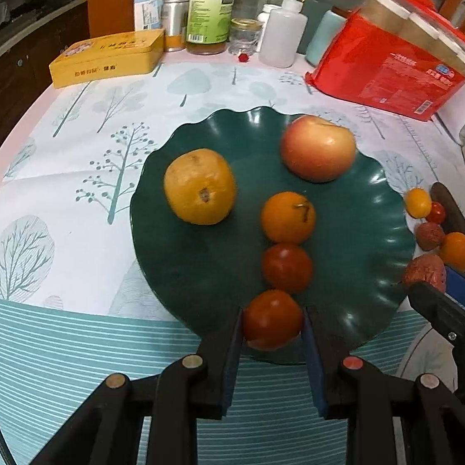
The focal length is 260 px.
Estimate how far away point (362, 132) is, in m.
0.319
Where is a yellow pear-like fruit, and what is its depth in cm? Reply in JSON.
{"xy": [200, 186], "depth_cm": 16.0}
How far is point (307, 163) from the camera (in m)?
0.206
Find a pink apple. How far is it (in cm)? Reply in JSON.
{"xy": [318, 148], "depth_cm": 19.6}
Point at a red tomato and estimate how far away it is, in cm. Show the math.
Position in the image: (287, 267)
Endpoints: (262, 259), (312, 276)
Size in the image = √((312 − 262)² + (276 − 259)²) = 53 px
Real size ≈ 3.6 cm
Depth = focal length × real size / size in the image = 260 × 3.6 / 53 = 17.7 cm
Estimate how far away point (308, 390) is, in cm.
16.5
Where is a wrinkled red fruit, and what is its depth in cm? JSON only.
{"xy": [425, 272], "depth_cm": 13.4}
